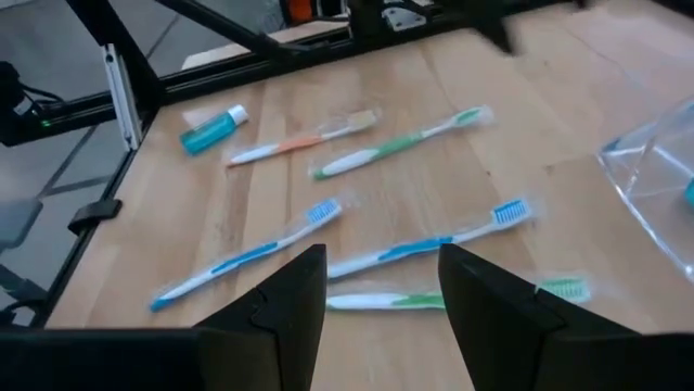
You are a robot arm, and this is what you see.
Q: If I flick the white cap near (236,112) sideways toward whichever left-or-right border of the image is closest, does it go right or left?
A: Left.
Q: Where should a robot be, left or right of the small mouthwash bottle near (201,137), to pull it away from the side edge of the picture it's nearest?
A: Right.
Q: Suppose the image were accidentally flipped left-to-right. On which side of centre would the white cap near (236,112) then be, right or left?
A: Right.
